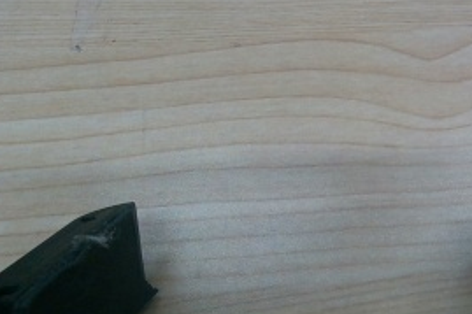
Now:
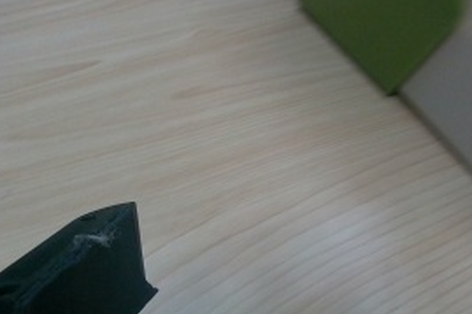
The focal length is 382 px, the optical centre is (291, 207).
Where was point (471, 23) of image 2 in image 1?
out of view
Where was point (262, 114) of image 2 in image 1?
out of view
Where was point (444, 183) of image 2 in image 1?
out of view
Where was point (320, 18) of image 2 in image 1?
out of view
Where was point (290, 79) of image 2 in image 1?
out of view
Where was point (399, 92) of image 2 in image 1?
out of view
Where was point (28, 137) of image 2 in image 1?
out of view
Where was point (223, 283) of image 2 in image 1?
out of view
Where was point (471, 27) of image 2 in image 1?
out of view
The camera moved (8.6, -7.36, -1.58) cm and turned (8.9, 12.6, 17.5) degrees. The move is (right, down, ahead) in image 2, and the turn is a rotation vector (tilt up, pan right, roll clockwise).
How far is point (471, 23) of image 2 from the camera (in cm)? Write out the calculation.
Same point in image 1: out of view, so can't triangulate
Depth ≈ 16.9 cm
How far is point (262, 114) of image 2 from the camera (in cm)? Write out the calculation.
Same point in image 1: out of view, so can't triangulate
Depth ≈ 22.4 cm
